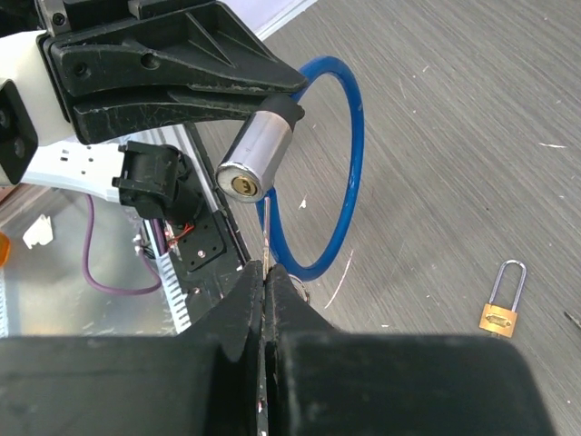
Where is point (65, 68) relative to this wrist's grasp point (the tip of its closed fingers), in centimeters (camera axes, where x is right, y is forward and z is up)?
(-9.5, 3.1, 9.0)

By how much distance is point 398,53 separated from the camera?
564 mm

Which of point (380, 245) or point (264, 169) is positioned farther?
point (380, 245)

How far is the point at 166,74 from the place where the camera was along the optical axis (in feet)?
0.651

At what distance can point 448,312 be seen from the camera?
0.425 meters

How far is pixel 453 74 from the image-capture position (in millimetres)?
520

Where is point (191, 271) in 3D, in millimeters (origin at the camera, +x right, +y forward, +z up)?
(-144, 562, -77)

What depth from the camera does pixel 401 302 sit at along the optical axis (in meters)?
0.446

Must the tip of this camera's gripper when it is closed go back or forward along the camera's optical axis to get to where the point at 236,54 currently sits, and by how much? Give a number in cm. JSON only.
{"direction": "forward", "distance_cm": 6.9}

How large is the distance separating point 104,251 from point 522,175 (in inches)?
24.23

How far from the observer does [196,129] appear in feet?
2.201

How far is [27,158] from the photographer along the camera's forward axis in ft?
0.664

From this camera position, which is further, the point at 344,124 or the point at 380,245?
the point at 344,124

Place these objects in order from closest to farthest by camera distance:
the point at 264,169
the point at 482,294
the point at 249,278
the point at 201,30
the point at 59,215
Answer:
the point at 249,278 < the point at 264,169 < the point at 201,30 < the point at 482,294 < the point at 59,215

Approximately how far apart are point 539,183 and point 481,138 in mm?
83

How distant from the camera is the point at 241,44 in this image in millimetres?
226

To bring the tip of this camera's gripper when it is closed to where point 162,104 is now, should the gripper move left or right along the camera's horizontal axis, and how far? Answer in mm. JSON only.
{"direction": "left", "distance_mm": 59}

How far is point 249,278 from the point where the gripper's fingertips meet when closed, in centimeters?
2.8

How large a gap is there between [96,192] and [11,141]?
0.305 meters

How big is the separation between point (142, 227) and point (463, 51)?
536 millimetres

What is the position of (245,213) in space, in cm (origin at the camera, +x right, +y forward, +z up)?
(-6.6, 57.1, 0.7)

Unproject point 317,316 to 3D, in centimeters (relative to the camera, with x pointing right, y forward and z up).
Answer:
(0.6, 9.1, -2.3)

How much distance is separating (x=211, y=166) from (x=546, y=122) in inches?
17.80

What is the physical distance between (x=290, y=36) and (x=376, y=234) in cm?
38.2

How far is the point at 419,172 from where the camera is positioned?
1.611ft

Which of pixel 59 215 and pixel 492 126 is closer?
pixel 492 126

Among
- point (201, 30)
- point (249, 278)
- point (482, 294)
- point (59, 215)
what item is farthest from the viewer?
point (59, 215)
